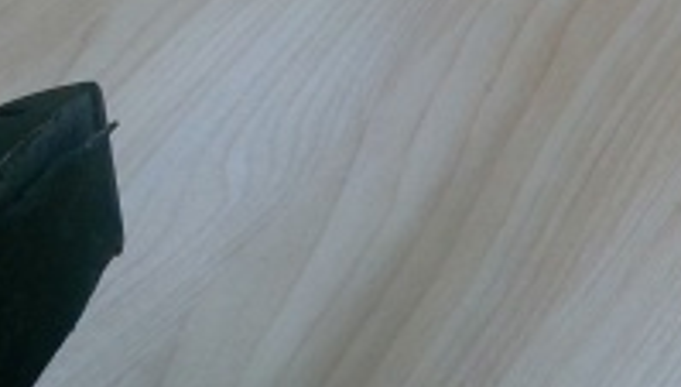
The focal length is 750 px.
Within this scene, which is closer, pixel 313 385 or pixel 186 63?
pixel 313 385

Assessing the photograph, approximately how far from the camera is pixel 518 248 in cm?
23.2

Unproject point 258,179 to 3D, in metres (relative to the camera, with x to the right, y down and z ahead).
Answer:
(-0.026, -0.005, 0.241)

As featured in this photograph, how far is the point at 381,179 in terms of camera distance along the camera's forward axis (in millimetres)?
240

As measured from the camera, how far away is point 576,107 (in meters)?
0.250

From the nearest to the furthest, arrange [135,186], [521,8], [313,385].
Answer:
[313,385] → [135,186] → [521,8]

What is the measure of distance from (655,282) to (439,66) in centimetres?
10.1

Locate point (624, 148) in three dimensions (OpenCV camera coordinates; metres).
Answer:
(0.097, -0.015, 0.245)

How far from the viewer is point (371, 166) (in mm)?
242

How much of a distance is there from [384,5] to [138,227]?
4.51 inches

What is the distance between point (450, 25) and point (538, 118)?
0.047 meters

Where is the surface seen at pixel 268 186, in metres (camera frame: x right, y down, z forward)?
(-0.022, -0.003, 0.240)

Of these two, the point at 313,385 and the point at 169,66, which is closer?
the point at 313,385

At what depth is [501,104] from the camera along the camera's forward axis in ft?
0.823

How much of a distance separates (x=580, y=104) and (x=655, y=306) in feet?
0.236

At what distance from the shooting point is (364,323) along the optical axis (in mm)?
224

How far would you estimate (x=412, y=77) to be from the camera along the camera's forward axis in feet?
0.836

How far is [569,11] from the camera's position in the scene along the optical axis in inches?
10.45

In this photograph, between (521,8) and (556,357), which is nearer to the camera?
(556,357)

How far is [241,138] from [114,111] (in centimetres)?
4.3

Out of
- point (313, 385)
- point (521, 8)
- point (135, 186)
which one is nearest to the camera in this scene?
point (313, 385)

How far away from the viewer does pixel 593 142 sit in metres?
0.245

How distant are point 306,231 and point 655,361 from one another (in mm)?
112
